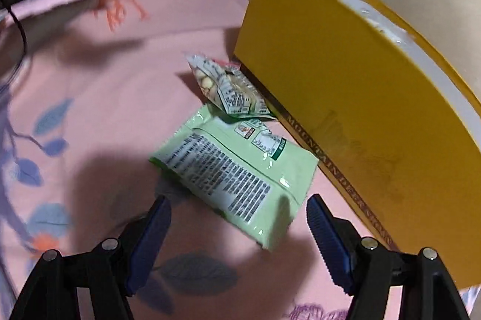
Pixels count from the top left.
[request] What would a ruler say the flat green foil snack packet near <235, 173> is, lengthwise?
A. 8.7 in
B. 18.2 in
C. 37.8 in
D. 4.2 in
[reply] D.
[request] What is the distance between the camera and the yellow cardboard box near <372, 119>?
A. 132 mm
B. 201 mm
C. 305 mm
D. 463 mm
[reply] A.
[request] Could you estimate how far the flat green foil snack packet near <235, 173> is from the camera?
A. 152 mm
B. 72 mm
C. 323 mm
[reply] A.
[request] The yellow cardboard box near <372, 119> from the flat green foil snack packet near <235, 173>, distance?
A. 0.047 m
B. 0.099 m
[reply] B.
